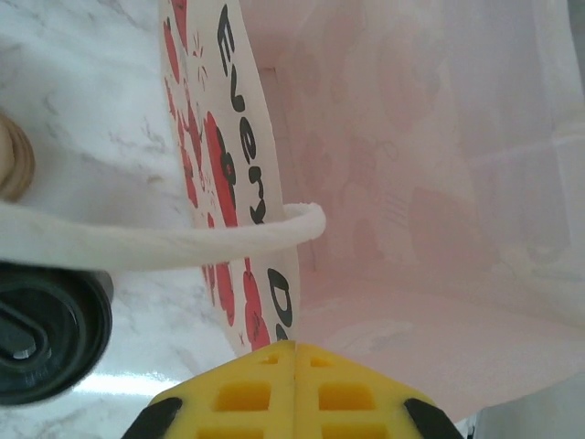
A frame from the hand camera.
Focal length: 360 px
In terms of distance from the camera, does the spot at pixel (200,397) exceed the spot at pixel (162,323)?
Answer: Nope
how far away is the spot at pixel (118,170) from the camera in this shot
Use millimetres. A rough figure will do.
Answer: 318 millimeters
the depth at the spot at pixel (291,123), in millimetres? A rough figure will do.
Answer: 352 millimeters
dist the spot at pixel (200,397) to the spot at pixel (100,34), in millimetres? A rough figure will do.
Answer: 348 millimeters
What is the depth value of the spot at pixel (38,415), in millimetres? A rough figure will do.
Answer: 304 millimeters
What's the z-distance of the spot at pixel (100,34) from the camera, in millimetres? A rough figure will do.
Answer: 310 millimeters
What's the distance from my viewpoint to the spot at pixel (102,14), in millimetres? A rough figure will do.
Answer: 310 millimeters
